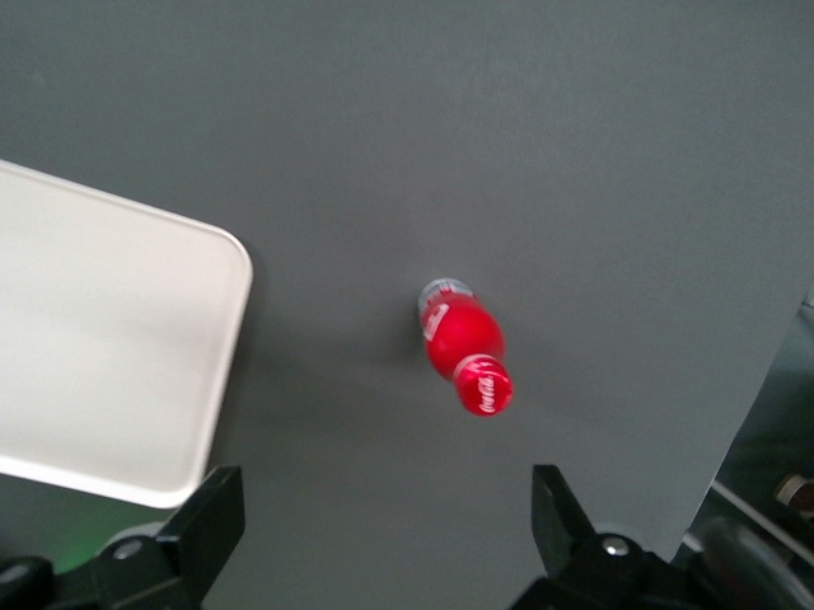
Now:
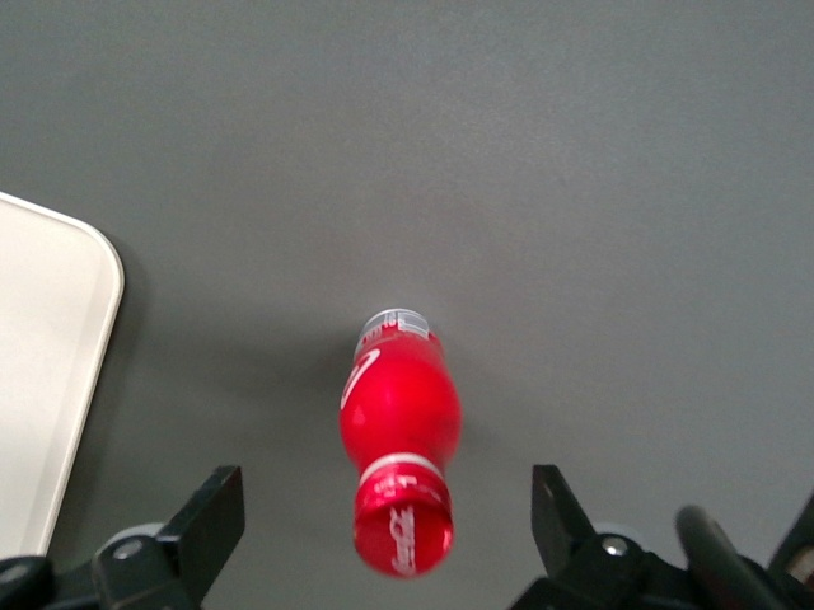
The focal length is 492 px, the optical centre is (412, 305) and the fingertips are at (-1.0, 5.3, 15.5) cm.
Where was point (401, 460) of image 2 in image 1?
[478, 357]
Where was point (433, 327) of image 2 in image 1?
[473, 290]
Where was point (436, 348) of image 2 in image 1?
[479, 304]
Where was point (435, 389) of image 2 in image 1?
[486, 325]
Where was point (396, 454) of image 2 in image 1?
[473, 355]
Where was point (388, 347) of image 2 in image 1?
[451, 303]
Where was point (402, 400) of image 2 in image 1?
[469, 331]
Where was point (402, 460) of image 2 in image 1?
[478, 357]
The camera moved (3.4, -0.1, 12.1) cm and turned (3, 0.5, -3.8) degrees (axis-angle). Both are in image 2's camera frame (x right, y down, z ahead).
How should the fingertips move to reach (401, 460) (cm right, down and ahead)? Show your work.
Match in image 1: (478, 357)
Lens distortion: small
Corrected for the turn = (478, 357) rotated by (-3, -0.5, 3.8) degrees = (470, 387)
Disparity in y = 387 − 460 = -73 px
Pixels from centre = 387 − 305 = 82 px
Depth = (focal length × move down − pixels from centre × move ahead) / disparity = (492 × (-0.1) − 82 × 12.1) / (-73) = (-49.2 − 992.2) / (-73) = -1041.4 / (-73) = 14.3 cm
Right of the camera = (x − centre x) × depth / focal length = (401 − 412) × 14.3 / 492 = -0.3 cm
Down from the camera = (y − centre y) × depth / focal length = (460 − 305) × 14.3 / 492 = 4.5 cm
Offset = (right, down, depth) − fingertips = (-0.3, 4.5, 14.3) − (-1.0, 5.3, 15.5) = (0.7, -0.8, -1.2) cm
Between the fingers? yes
